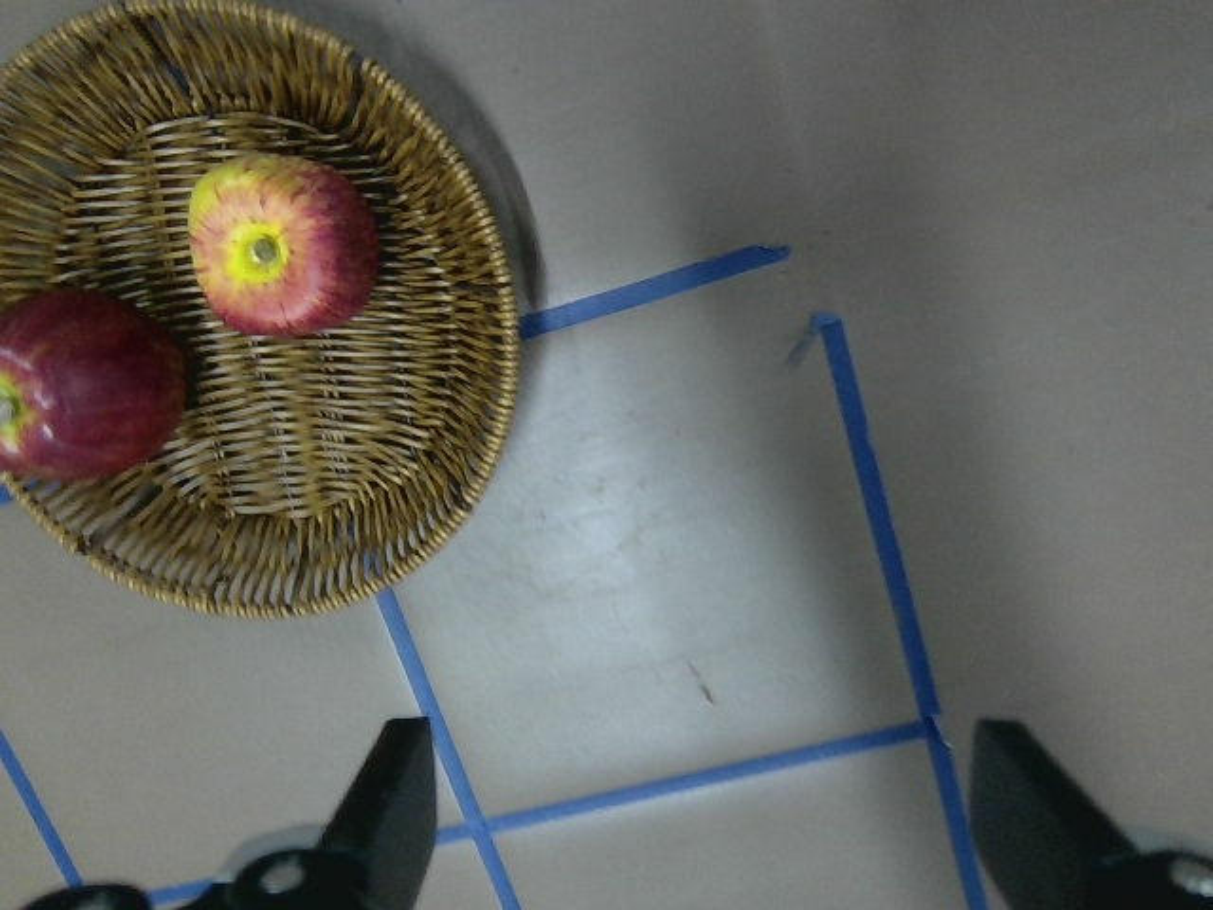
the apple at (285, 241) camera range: 32.1 cm
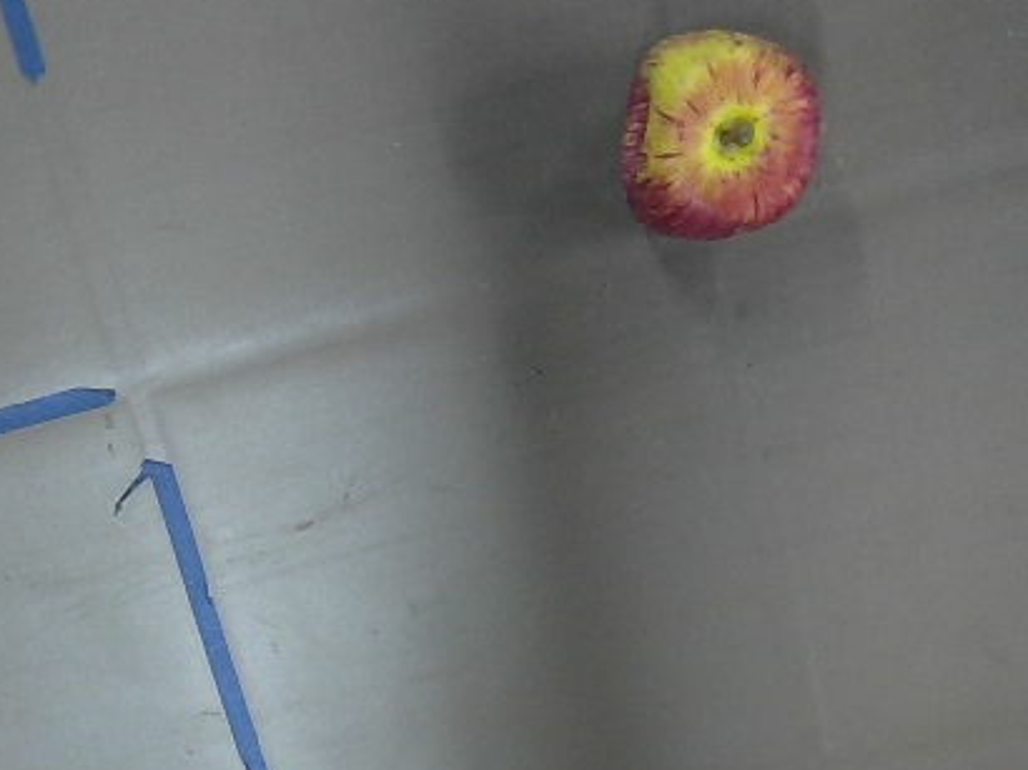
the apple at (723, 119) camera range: 38.5 cm
